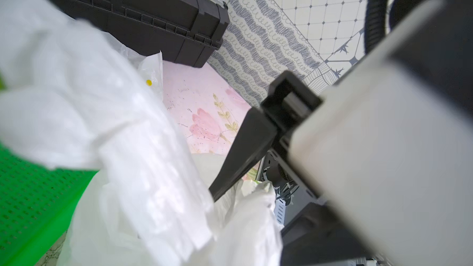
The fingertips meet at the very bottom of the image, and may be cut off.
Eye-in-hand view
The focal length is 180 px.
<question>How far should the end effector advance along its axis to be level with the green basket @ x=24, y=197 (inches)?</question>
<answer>5 in</answer>
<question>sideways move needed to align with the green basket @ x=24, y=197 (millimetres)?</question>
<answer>left 280 mm</answer>
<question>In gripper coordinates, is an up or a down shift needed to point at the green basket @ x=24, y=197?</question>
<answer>down</answer>
